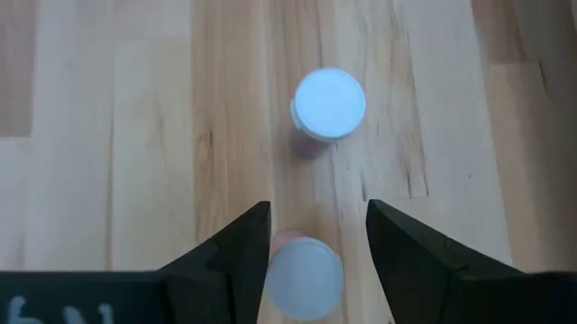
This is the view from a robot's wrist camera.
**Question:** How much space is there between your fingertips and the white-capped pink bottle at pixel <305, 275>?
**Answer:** 0.02 m

